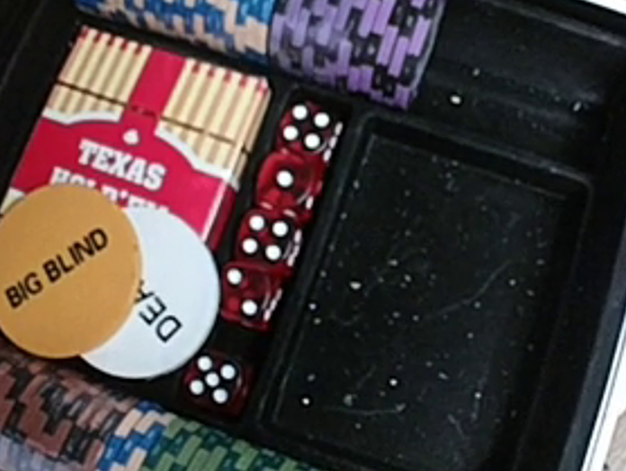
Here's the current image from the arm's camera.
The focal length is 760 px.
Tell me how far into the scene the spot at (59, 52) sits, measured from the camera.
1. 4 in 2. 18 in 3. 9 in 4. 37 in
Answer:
3
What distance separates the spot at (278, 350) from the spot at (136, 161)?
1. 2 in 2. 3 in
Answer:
2
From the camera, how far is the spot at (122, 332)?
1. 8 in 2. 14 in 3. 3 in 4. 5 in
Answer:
1
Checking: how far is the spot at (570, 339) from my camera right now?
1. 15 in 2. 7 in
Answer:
2
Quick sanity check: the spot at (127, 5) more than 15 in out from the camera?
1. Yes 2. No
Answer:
2
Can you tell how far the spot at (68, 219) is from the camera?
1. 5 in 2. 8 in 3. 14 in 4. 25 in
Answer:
2
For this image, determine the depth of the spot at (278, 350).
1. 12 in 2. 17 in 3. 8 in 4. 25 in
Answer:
3
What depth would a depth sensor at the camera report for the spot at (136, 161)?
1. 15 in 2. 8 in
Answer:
2
